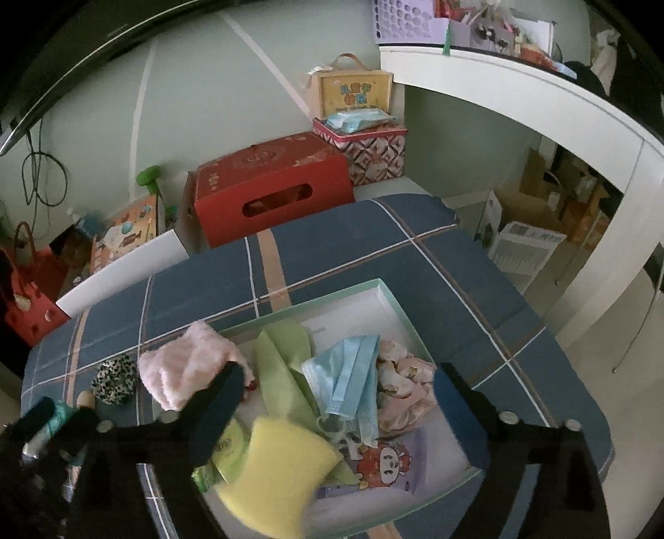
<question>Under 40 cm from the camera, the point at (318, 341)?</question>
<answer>Yes.</answer>
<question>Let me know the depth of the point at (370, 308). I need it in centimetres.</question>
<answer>29.2 cm.</answer>
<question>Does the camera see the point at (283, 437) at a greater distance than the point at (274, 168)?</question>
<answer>No.</answer>
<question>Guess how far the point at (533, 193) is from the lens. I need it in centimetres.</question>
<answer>110.0 cm.</answer>
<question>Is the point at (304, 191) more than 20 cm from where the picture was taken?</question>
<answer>Yes.</answer>
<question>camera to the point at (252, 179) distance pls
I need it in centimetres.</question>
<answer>44.9 cm.</answer>
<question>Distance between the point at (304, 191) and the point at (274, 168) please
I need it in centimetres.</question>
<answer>8.2 cm.</answer>
